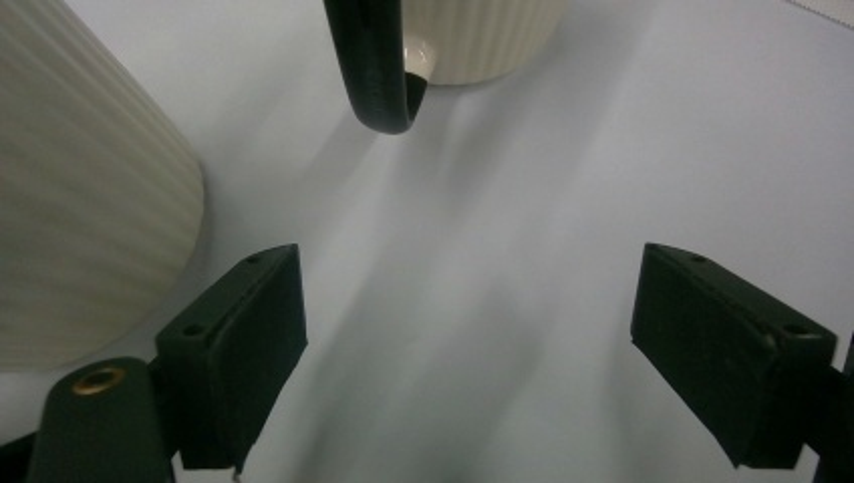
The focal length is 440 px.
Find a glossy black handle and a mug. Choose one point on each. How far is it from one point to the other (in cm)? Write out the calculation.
Glossy black handle: at (387, 89), depth: about 9.5 cm
Mug: at (101, 204), depth: about 9.0 cm
Offset across the image: about 6.4 cm
Depth offset = 9.5 - 9.0 = 0.5 cm
Distance = sqrt(offset across the image^2 + depth offset^2) = sqrt(6.4^2 + 0.5^2) = 6.4 cm
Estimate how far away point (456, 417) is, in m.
0.12
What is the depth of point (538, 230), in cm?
14.0
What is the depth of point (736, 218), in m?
0.14
